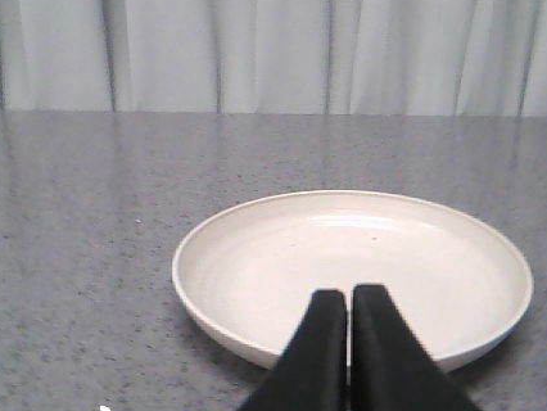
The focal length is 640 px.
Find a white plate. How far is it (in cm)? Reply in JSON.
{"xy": [251, 266], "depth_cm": 38.3}
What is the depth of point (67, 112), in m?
0.738
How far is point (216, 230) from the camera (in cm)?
39.4
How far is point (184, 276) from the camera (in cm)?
34.1
